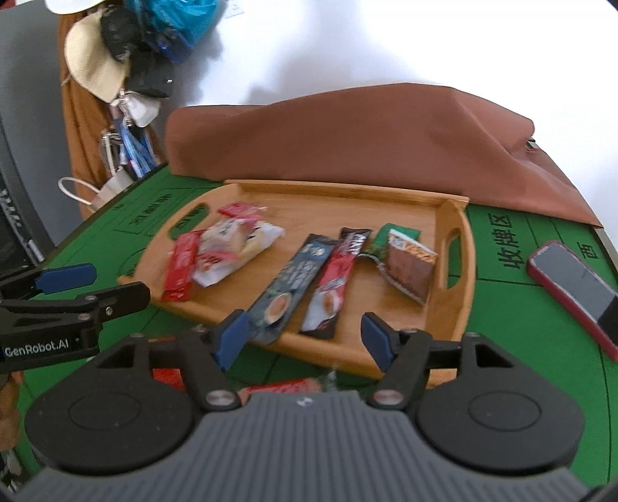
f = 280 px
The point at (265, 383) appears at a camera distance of 21.2 cm.
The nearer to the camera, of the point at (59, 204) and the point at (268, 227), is the point at (268, 227).
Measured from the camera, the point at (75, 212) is 105.3 cm away.
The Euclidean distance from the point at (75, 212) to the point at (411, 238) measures 144.3 cm.
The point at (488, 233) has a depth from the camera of 31.0 cm.
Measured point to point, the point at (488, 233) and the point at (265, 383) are 30.7 cm apart.
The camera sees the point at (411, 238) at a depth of 28.4 cm.
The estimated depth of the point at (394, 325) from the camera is 22.6 cm.
